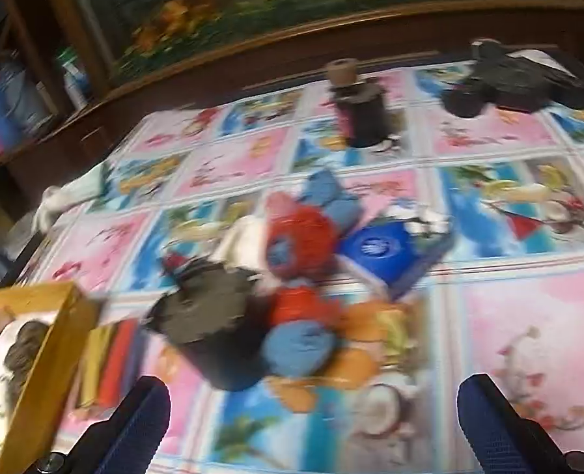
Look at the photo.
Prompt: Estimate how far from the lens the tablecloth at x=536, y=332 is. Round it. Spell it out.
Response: Twenty centimetres.

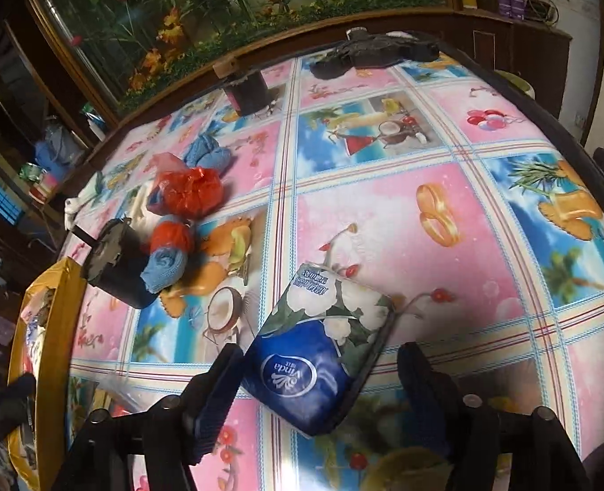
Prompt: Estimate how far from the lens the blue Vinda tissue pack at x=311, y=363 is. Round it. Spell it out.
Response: Eleven centimetres.

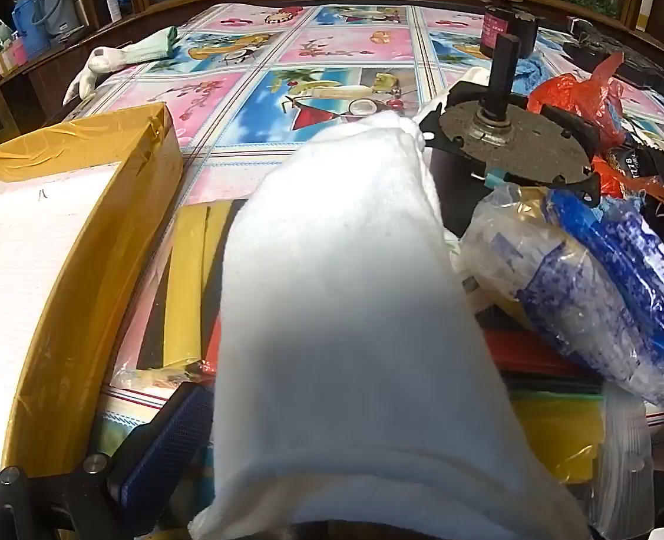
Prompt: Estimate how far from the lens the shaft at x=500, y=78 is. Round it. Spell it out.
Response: Nine centimetres.

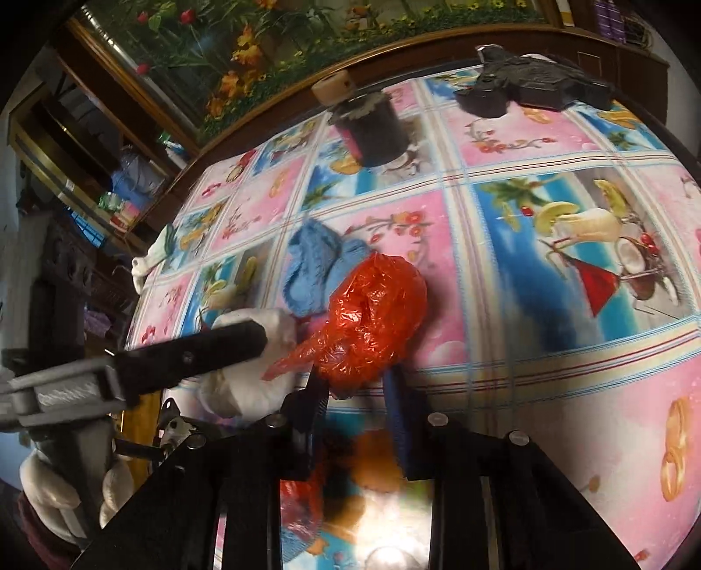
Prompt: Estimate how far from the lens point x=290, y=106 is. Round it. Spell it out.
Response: Eighty-seven centimetres.

